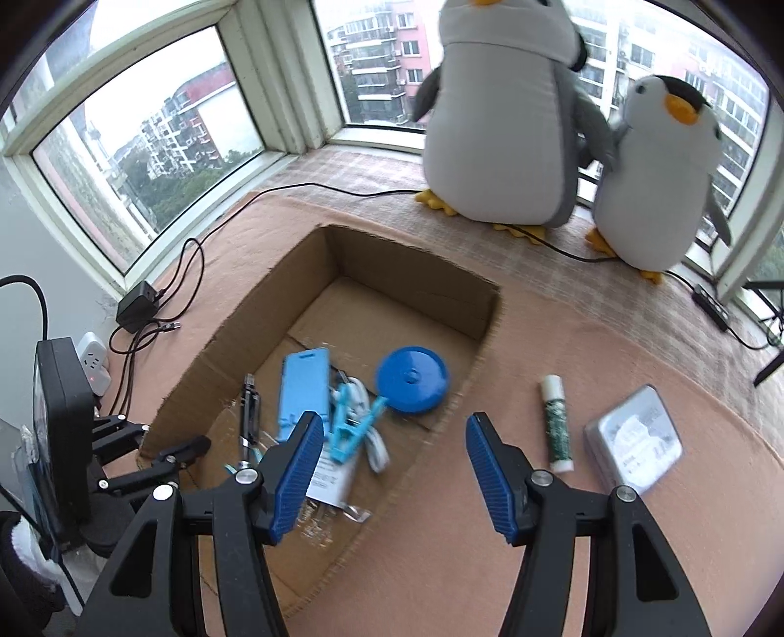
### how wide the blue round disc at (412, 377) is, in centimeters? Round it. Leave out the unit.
5

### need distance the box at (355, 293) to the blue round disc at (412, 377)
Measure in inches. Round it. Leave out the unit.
4

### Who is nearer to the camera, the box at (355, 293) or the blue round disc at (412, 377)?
blue round disc

